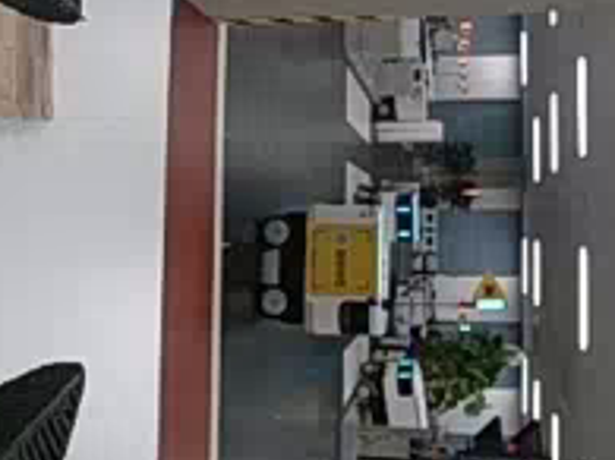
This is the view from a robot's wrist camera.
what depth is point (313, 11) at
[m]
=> It's 2.779 metres away.
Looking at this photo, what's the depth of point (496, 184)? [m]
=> That's 8.975 metres.
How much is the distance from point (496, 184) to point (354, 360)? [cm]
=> My estimate is 332.1 centimetres.
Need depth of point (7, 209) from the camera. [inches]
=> About 15.7 inches from the camera.
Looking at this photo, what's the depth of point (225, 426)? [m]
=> I'd say 3.341 metres.
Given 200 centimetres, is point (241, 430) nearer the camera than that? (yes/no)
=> No.
